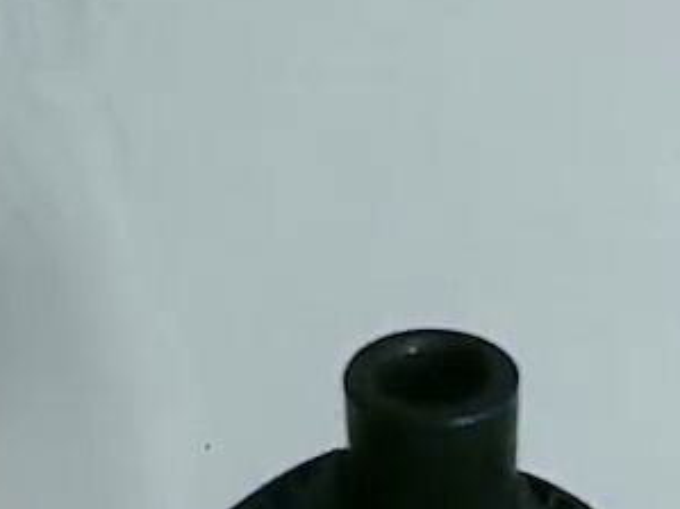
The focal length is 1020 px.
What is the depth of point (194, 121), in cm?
25.3
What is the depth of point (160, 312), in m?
0.252
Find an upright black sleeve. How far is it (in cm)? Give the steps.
Position in the image: (433, 485)
Opposite edges: (341, 504), (530, 494)
Apparent size = √((530 - 341)² + (504 - 494)²) = 189 px
Real size ≈ 2.4 cm
Distance from the camera = focal length × real size / apparent size = 1020 × 2.4 / 189 = 13.0 cm
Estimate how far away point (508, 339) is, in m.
0.265
